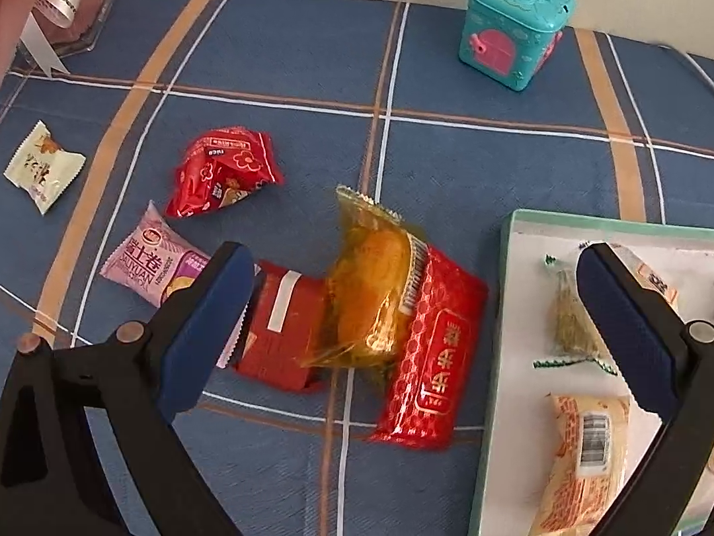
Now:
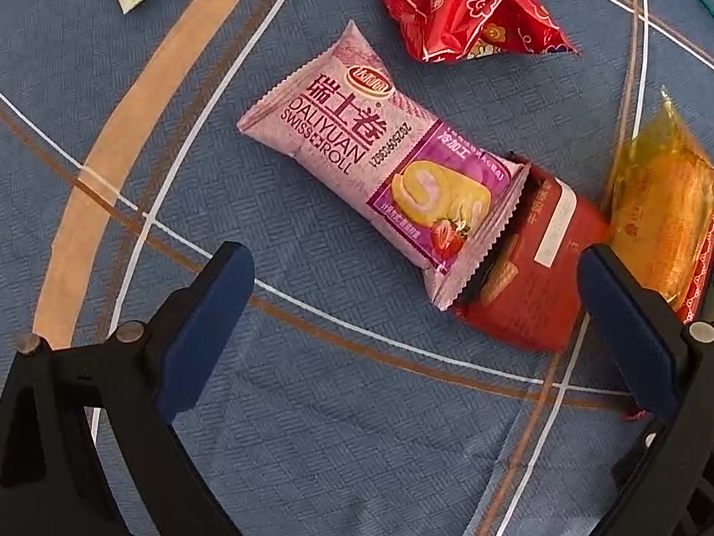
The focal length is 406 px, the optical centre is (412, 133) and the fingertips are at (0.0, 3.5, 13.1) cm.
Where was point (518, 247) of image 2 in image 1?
[255, 322]
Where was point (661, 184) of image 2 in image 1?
[348, 261]
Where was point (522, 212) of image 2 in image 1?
[256, 298]
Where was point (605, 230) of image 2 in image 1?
[318, 301]
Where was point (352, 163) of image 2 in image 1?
[148, 284]
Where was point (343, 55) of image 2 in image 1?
[141, 224]
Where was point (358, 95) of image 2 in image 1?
[146, 246]
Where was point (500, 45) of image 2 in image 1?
[242, 189]
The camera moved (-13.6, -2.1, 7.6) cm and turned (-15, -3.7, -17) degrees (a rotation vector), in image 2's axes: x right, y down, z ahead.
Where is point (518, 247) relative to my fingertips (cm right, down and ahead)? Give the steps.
In image 1: (255, 322)
Lens distortion: too large to triangulate
Depth ≈ 14.9 cm
Right of the camera ≈ 4.1 cm
Down from the camera ≈ 4.4 cm
From the fingertips = (right, down, depth) - fingertips = (4.1, 4.4, 14.9) - (0.0, 3.5, 13.1) = (4.1, 0.9, 1.8) cm
Between the fingers? maybe
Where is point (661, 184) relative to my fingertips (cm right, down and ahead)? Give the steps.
In image 1: (348, 261)
Lens distortion: too large to triangulate
Depth ≈ 15.0 cm
Right of the camera ≈ 10.7 cm
Down from the camera ≈ 2.2 cm
From the fingertips = (right, down, depth) - fingertips = (10.7, 2.2, 15.0) - (0.0, 3.5, 13.1) = (10.7, -1.3, 1.9) cm
Between the fingers? no
